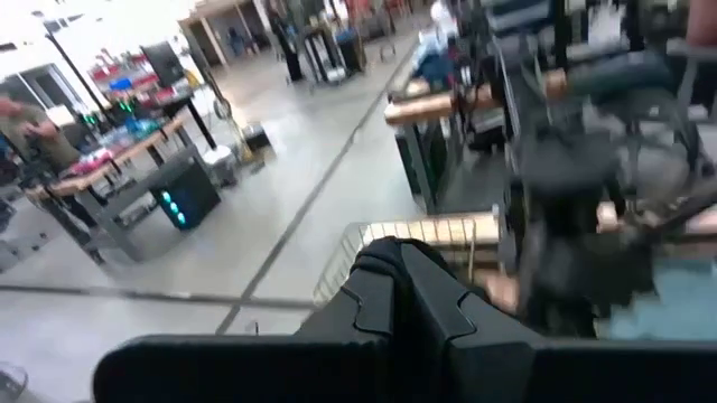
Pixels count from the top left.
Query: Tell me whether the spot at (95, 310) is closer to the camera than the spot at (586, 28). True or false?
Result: false
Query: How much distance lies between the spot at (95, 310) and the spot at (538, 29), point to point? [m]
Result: 3.41 m
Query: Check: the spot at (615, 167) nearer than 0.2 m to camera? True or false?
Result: false
